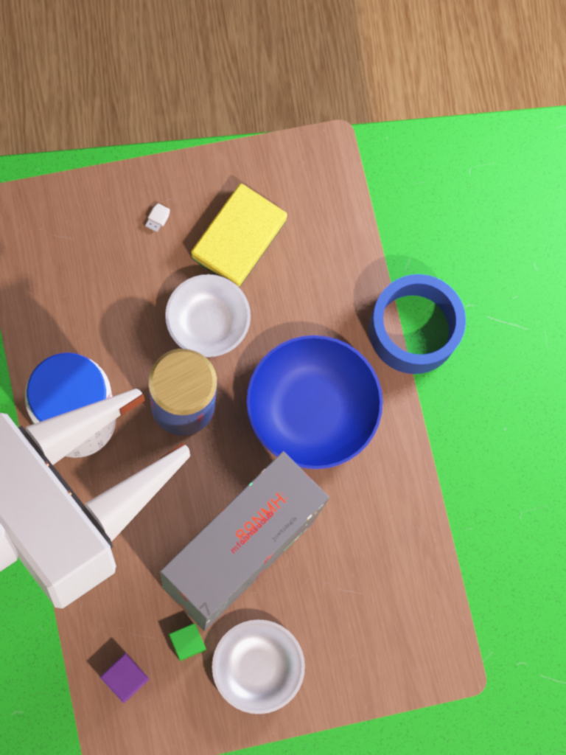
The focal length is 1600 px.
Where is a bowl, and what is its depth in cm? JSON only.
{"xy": [315, 401], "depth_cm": 166.7}
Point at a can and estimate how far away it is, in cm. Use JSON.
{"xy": [183, 391], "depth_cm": 154.0}
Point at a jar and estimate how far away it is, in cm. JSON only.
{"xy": [68, 393], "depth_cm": 151.1}
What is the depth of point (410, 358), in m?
1.637
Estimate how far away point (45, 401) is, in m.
1.508
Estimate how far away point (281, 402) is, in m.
1.665
